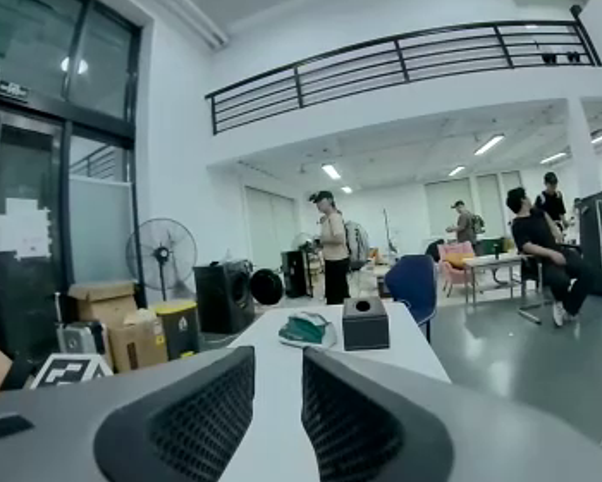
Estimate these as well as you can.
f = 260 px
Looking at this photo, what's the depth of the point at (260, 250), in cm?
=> 567.0 cm
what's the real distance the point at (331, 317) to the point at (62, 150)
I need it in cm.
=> 294.3 cm
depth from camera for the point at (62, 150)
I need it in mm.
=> 1920 mm
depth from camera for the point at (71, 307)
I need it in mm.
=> 1951 mm
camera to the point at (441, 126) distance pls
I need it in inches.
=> 136.4 in
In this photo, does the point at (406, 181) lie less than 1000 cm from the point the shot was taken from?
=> yes
